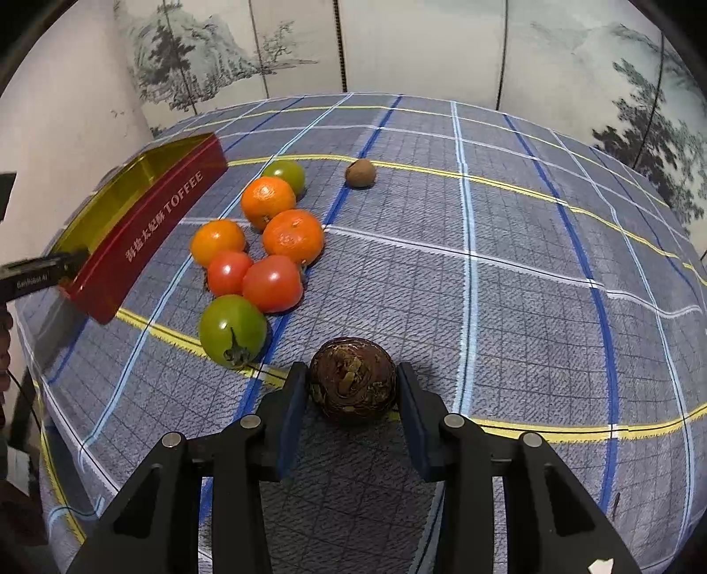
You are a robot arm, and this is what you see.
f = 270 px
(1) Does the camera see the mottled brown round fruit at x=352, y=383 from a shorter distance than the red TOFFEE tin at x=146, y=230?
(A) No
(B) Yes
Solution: (B)
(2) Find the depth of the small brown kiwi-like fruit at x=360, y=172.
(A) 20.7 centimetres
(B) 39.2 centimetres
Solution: (A)
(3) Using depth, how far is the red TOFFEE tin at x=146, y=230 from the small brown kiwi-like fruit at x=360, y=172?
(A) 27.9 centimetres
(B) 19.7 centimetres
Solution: (B)
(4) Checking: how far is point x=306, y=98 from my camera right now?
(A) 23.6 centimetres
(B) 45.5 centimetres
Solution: (B)
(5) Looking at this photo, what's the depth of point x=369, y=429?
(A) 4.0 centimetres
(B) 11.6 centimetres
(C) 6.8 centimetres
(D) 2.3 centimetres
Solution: (B)
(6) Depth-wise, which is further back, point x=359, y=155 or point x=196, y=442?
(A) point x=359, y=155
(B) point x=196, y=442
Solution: (A)
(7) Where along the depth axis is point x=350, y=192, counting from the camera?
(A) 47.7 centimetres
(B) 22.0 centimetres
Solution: (B)
